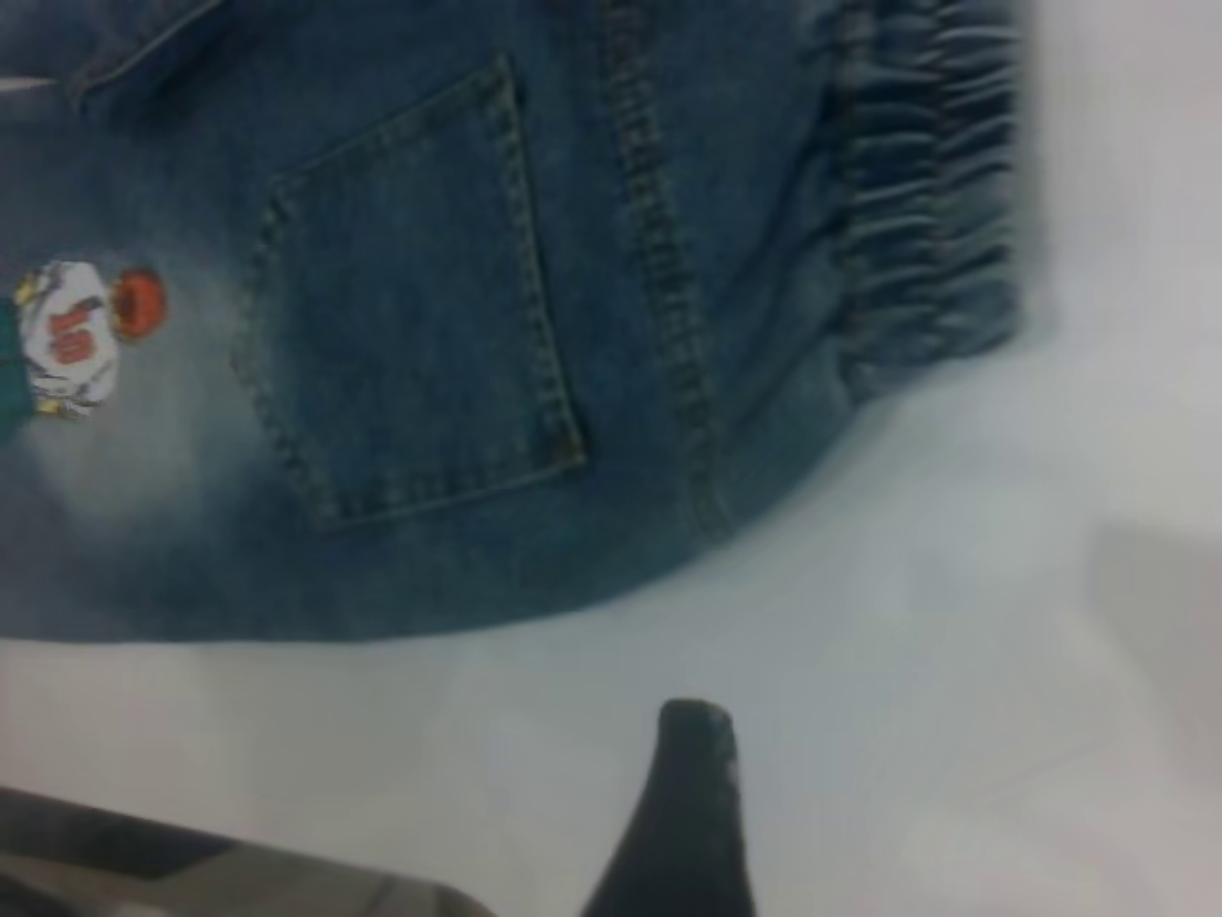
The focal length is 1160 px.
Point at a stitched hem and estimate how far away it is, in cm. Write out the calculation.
Position in the image: (927, 90)
Opposite edges: (845, 198), (1009, 197)
Apparent size = √((1009 − 845)² + (198 − 197)²) = 164 px
True size ≈ 3.8 cm
Depth = focal length × true size ÷ apparent size = 1160 × 3.8 ÷ 164 = 26.9 cm
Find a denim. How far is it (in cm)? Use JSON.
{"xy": [485, 300], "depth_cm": 34.2}
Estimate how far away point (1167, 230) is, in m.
0.27
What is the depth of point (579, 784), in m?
0.35
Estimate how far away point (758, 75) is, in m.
0.29
